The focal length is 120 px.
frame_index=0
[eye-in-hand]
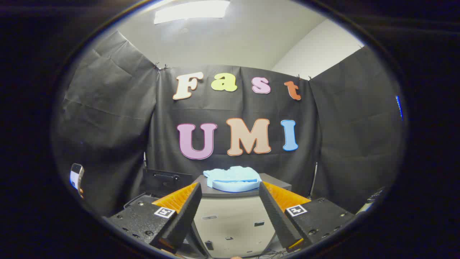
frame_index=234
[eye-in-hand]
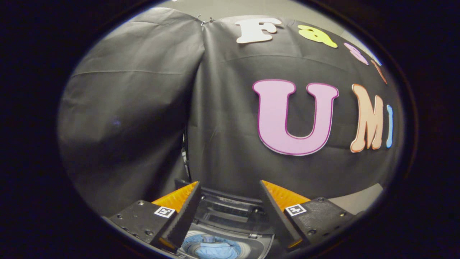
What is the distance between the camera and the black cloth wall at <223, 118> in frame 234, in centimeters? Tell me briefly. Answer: Roughly 44.1 centimetres.
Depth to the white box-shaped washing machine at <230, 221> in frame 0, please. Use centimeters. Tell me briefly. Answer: 30.3 centimetres or so.
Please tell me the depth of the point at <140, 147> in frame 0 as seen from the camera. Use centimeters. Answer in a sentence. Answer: I'd estimate 67.5 centimetres.
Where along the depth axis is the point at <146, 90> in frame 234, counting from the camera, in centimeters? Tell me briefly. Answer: Close to 27.7 centimetres.
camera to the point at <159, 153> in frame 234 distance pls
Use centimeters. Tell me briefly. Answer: Approximately 35.7 centimetres.
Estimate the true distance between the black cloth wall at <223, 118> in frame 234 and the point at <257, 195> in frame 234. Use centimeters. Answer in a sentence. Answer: It comes to 38.8 centimetres.
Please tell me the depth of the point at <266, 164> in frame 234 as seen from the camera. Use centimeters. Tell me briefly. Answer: Around 40.8 centimetres.
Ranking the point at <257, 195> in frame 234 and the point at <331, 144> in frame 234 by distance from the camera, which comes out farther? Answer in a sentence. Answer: The more distant is the point at <257, 195> in frame 234.
